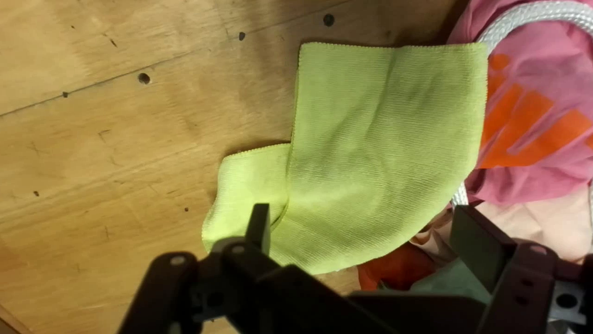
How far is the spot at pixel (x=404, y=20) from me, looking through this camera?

26.9 cm or so.

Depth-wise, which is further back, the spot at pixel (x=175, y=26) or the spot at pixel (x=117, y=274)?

I think the spot at pixel (x=117, y=274).

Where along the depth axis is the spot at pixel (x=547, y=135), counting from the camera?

About 24.0 cm.

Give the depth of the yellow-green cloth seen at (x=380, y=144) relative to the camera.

27.6 cm.

